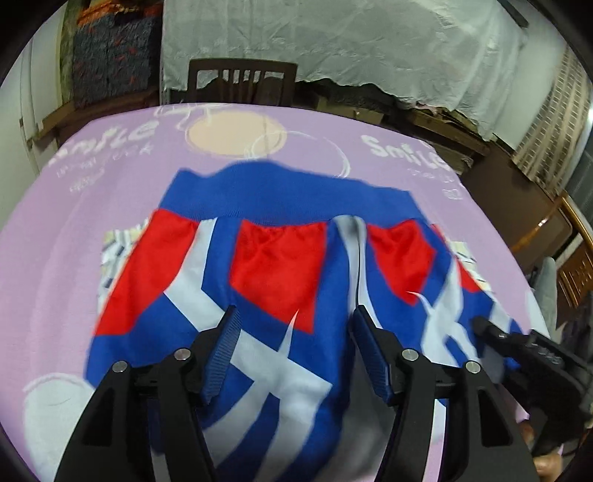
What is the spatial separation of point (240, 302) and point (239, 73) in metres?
0.768

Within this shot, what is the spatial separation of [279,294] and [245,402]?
0.196 ft

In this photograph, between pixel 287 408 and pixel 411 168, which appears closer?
pixel 287 408

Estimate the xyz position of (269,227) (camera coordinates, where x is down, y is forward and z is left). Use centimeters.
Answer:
(-1.6, 14.3, 1.8)

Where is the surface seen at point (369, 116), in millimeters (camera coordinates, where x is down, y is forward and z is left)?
(-688, 971, -367)

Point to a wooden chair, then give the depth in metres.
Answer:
(240,82), 0.643 metres

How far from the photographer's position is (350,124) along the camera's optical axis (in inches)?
16.87

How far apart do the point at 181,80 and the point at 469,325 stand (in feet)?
3.527

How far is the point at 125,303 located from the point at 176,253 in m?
0.046

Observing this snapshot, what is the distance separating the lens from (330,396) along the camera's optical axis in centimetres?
9.6

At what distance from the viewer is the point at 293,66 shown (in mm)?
569

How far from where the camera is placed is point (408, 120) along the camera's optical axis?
936 mm

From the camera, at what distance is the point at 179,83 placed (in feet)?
2.084

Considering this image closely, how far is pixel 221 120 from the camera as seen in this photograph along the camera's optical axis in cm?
32.7

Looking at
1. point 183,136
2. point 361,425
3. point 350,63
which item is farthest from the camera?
point 350,63

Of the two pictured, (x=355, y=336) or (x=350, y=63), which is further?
(x=350, y=63)

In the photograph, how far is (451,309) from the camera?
0.139 meters

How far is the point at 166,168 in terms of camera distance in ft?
0.755

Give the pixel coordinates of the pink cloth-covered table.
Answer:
(55, 229)
